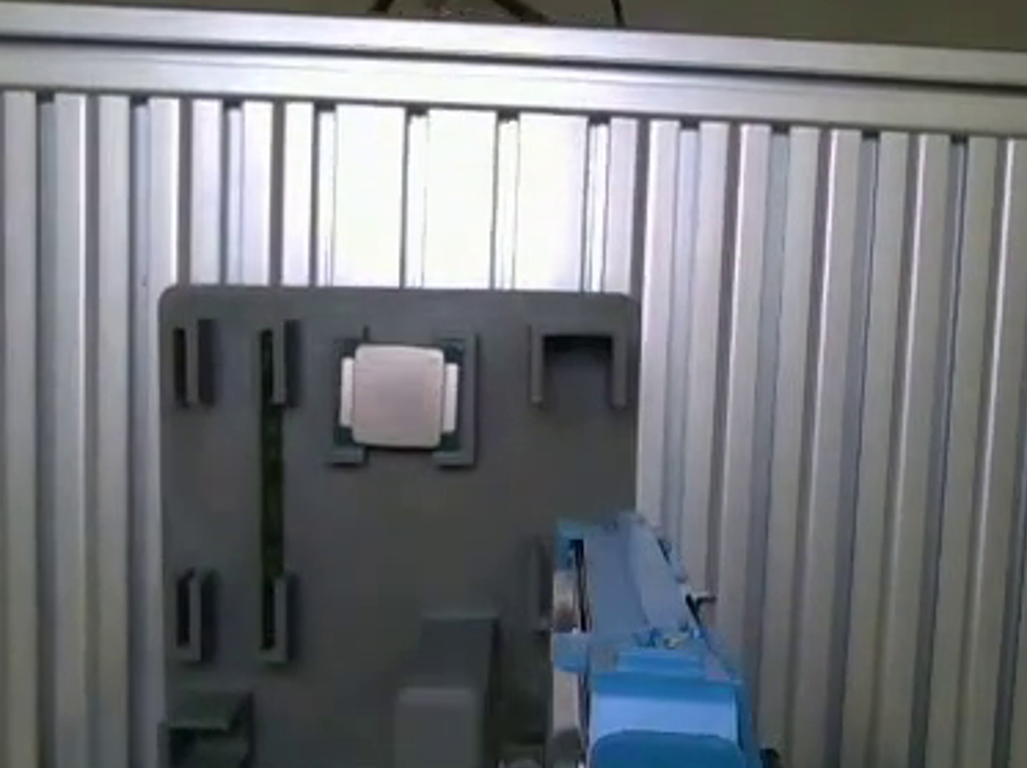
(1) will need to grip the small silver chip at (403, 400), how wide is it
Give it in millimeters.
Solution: About 50 mm.
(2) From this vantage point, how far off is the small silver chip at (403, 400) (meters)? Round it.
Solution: About 0.46 m.
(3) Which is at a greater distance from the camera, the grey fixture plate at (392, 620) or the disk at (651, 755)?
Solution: The grey fixture plate.
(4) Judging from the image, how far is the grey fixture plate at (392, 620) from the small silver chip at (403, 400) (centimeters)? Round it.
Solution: About 10 cm.
